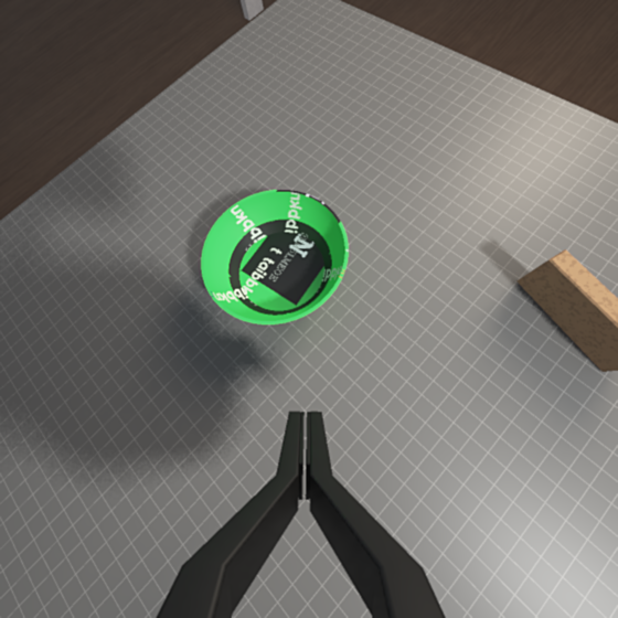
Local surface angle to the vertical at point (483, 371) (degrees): 90°
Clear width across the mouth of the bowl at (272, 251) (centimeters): 8.1 centimeters
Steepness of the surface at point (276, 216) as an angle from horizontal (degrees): 58°
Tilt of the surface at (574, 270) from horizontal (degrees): 1°
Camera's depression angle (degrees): 72°
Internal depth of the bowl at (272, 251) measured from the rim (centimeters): 2.3 centimeters
